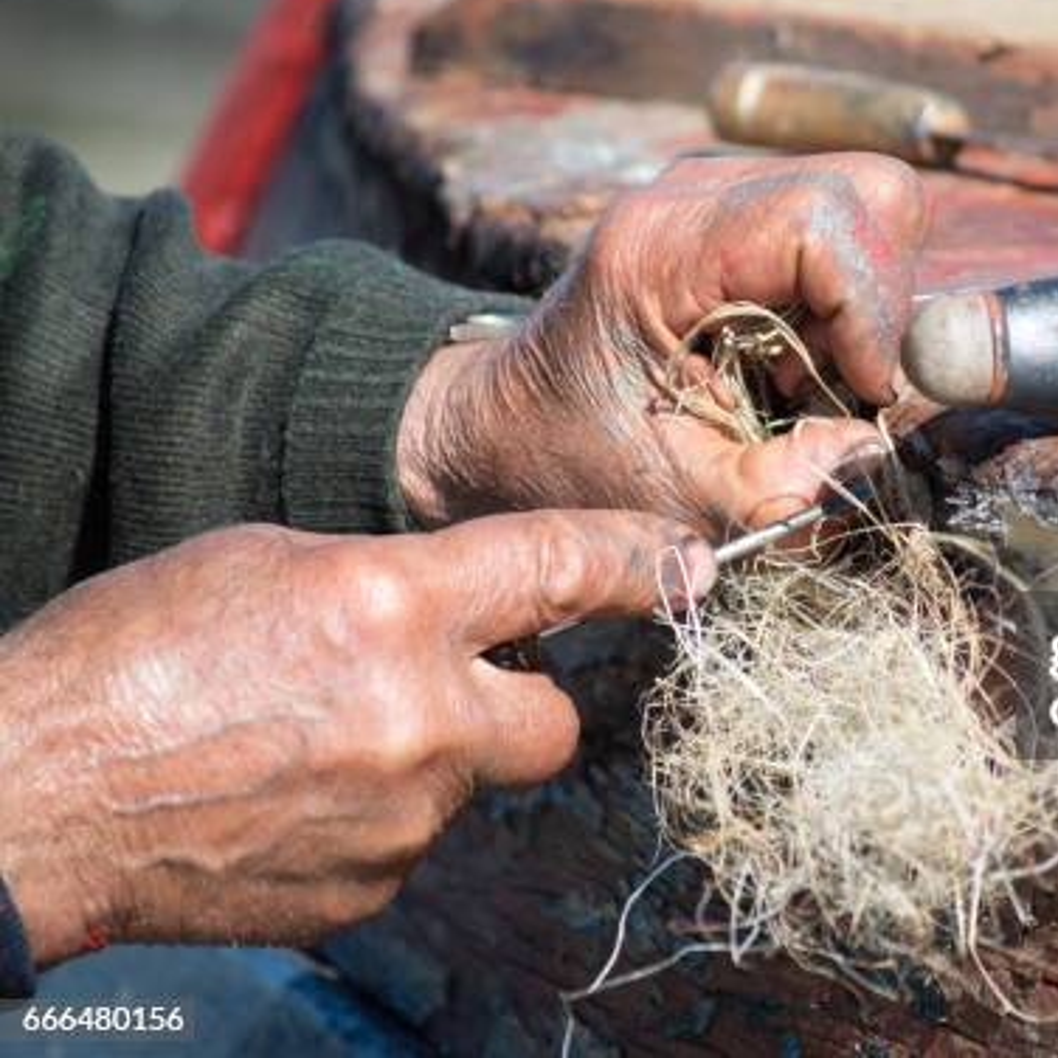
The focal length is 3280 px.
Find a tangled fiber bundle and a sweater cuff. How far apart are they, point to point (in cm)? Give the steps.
Tangled fiber bundle: at (853, 755), depth ≈ 62.1 cm
Sweater cuff: at (367, 395), depth ≈ 74.2 cm
Gap across the image ≈ 13.2 cm
Depth gap = 74.2 - 62.1 = 12.1 cm
Straight-line distance = √(gap across the image² + depth gap²) = √(13.2² + 12.1²) = 17.9 cm
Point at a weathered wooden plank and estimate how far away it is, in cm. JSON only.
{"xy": [896, 32], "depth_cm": 90.9}
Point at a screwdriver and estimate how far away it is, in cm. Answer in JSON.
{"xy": [904, 128], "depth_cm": 85.3}
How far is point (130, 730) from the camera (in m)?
0.638
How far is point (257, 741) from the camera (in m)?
0.636
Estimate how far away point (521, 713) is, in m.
0.655
